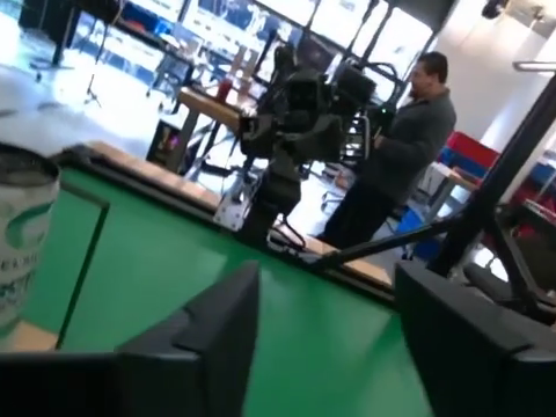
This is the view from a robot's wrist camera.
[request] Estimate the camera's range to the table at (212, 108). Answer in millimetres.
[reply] ~1905 mm
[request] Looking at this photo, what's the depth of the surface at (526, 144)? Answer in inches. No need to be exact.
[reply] ~27 in
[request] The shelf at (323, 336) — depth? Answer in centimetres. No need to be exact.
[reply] ~58 cm
